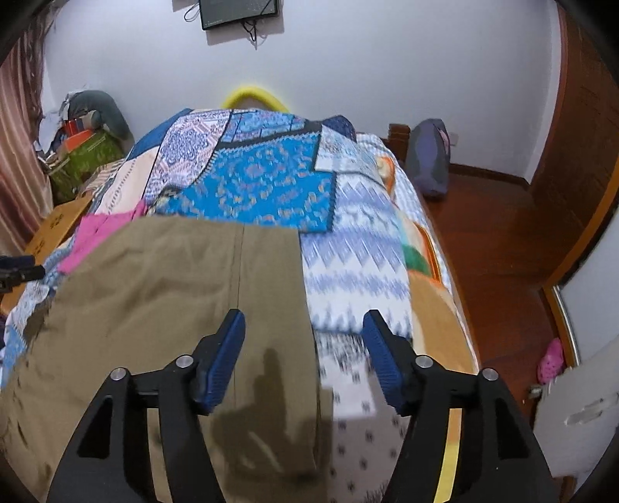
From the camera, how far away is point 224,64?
37.17 inches

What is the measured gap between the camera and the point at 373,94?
1073 millimetres

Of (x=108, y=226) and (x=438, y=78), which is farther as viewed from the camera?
(x=438, y=78)

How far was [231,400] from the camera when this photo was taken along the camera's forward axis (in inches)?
5.25

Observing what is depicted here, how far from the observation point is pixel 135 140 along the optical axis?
1232 millimetres

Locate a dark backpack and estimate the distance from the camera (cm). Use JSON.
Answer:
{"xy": [428, 159], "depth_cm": 107.0}

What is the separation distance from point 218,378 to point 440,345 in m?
0.200

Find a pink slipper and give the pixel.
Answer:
[553, 360]

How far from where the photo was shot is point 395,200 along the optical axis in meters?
0.348

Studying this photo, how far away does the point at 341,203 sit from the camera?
0.954ft

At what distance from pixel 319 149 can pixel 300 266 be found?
0.251m

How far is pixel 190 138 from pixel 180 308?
484mm

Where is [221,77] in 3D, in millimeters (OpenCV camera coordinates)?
(-448, -1004, 1002)

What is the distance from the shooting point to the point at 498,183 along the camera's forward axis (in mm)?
1311

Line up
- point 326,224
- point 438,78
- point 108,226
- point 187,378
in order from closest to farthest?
point 187,378 → point 326,224 → point 108,226 → point 438,78

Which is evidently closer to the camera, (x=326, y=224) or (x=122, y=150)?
(x=326, y=224)

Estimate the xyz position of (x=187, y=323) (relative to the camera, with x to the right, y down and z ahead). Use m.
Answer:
(-0.088, 0.052, 0.165)

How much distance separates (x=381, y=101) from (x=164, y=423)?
4.890 feet

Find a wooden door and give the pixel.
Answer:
[580, 116]

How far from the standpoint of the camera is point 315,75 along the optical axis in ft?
3.323
